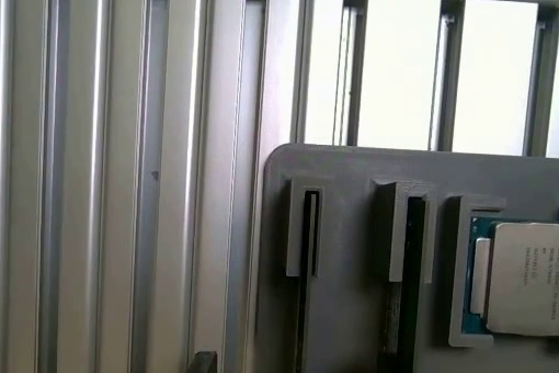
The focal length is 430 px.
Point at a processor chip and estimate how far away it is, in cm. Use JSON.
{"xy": [540, 260], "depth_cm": 15.9}
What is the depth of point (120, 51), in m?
0.175
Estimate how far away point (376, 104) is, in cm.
17.6
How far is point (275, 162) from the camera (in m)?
0.173
